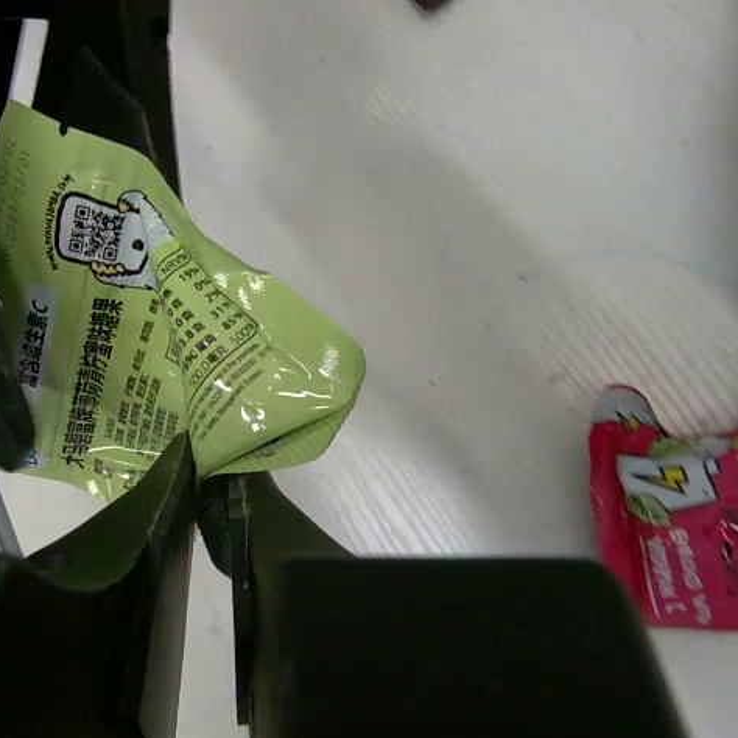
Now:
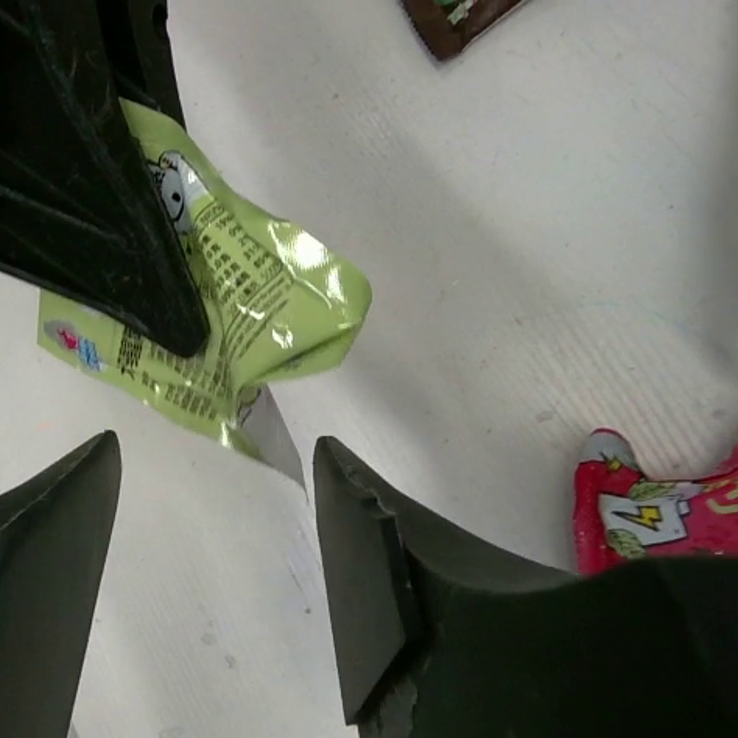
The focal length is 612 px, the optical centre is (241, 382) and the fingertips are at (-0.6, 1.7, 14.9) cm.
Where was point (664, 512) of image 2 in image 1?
[690, 473]
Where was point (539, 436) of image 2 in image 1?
[551, 399]
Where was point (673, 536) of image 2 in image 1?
[702, 499]
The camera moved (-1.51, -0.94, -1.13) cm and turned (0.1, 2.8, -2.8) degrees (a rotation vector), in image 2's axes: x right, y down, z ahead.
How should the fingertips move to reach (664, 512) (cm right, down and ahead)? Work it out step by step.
Match in image 1: (690, 473)
Lens distortion: small
With the camera's turn undone = (690, 473) rotated by (-0.1, -2.8, 2.8) degrees = (641, 491)
Shift in x = 641 − 664 = -23 px
Pixels from centre = 641 − 241 = 400 px
Depth = (focal length × move right − pixels from centre × move ahead) / shift = (612 × (-1.51) − 400 × (-1.13)) / (-23) = (-924.12 − (-452)) / (-23) = -472.12 / (-23) = 20.5 cm
Right of the camera ≈ 14.4 cm
Down from the camera ≈ 4.4 cm
Offset = (right, down, depth) − fingertips = (14.4, 4.4, 20.5) − (-0.6, 1.7, 14.9) = (15.0, 2.7, 5.6) cm
Between the fingers? no
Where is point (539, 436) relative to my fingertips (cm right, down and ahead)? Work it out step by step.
Match in image 1: (551, 399)
Lens distortion: small
With the camera's turn undone = (551, 399) rotated by (-0.1, -2.8, 2.8) degrees = (513, 414)
Shift in x = 513 − 539 = -26 px
Pixels from centre = 513 − 241 = 272 px
Depth = (focal length × move right − pixels from centre × move ahead) / shift = (612 × (-1.51) − 272 × (-1.13)) / (-26) = (-924.12 − (-307.36)) / (-26) = -616.76 / (-26) = 23.7 cm
Right of the camera = (x − centre x) × depth / focal length = (539 − 241) × 23.7 / 612 = 11.5 cm
Down from the camera = (y − centre y) × depth / focal length = (436 − 382) × 23.7 / 612 = 2.1 cm
Offset = (right, down, depth) − fingertips = (11.5, 2.1, 23.7) − (-0.6, 1.7, 14.9) = (12.1, 0.4, 8.8) cm
Between the fingers? no
